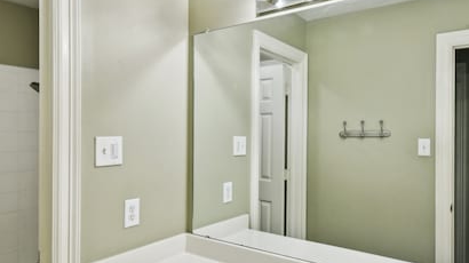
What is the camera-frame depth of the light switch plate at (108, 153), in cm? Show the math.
Edges: (108, 136), (108, 166)
Actual span across the line of sight ≈ 12.5 cm
Span in the image = 166 − 136 = 30 px
Focal length ≈ 350 px
Depth = focal length × actual span ÷ span in the image = 350 × 12.5 ÷ 30 = 145.8 cm
